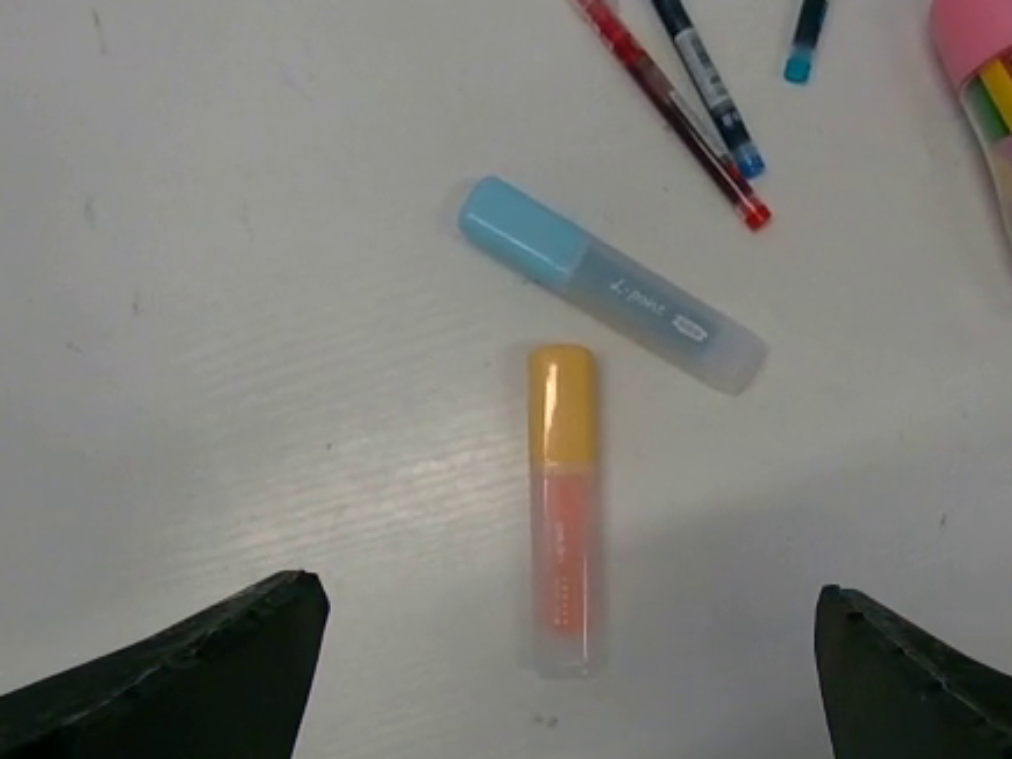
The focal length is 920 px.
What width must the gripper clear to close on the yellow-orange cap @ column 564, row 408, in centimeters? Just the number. 2.4
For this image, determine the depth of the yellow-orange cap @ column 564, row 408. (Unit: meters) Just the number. 0.318
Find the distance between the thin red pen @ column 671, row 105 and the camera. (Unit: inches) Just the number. 13.0
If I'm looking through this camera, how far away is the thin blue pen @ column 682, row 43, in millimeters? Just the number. 333
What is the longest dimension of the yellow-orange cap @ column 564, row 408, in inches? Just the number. 1.6
